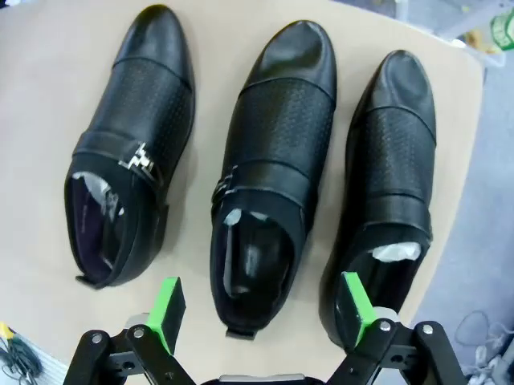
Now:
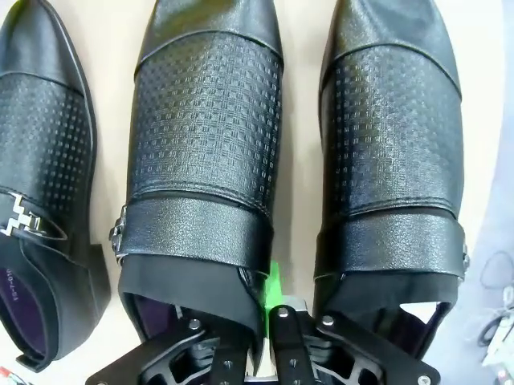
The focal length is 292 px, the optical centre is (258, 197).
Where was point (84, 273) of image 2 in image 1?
[157, 220]
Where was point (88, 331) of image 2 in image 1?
[139, 270]
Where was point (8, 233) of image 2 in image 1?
[128, 167]
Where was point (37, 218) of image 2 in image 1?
[152, 163]
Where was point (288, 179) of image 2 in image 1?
[321, 181]
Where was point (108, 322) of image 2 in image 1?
[147, 274]
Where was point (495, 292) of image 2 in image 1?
[469, 348]
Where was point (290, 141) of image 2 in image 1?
[326, 156]
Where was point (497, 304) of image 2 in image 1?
[469, 361]
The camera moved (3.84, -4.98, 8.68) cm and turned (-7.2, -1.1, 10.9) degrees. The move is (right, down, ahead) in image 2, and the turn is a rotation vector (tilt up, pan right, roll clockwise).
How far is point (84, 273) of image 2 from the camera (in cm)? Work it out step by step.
Match in image 1: (157, 220)
Lens distortion: too large to triangulate
Estimated depth ≈ 17.7 cm
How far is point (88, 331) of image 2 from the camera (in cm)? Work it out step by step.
Match in image 1: (139, 270)
Lens distortion: too large to triangulate
Estimated depth ≈ 18.5 cm
